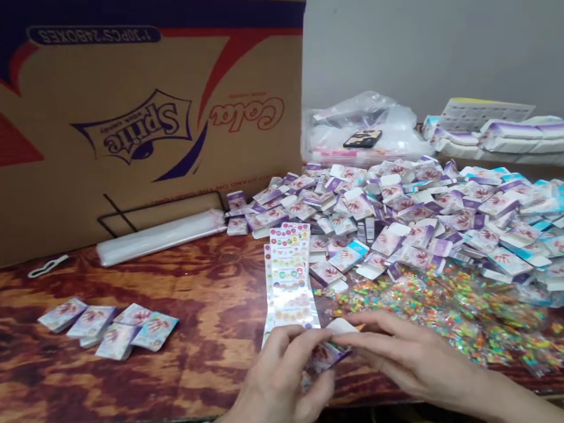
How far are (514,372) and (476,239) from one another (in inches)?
10.88

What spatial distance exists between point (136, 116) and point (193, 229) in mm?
292

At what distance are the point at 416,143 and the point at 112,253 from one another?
758 mm

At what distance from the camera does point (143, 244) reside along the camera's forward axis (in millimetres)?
577

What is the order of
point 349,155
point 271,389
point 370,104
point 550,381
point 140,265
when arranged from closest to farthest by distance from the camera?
point 271,389 < point 550,381 < point 140,265 < point 349,155 < point 370,104

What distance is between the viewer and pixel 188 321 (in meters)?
0.466

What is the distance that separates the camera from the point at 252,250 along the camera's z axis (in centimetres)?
59.5

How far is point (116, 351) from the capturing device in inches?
16.49

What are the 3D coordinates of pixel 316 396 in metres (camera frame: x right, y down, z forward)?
(0.032, 0.221, 0.236)

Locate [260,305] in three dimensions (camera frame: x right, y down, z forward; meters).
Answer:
(-0.036, 0.221, 0.486)

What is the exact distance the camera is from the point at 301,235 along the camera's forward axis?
540 millimetres

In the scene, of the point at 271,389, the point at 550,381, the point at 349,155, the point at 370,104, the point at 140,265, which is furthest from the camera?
the point at 370,104

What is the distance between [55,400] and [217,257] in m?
0.334

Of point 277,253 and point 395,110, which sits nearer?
point 277,253

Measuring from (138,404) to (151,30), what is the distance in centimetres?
65.5

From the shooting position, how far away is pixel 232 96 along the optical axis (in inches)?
19.24

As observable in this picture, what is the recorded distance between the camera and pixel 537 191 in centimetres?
50.4

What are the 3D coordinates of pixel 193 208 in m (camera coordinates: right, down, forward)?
(-0.199, -0.007, 0.654)

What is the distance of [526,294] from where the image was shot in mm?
450

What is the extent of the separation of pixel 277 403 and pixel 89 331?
355 millimetres

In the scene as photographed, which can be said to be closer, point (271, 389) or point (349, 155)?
point (271, 389)

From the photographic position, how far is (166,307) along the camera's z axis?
49.2cm
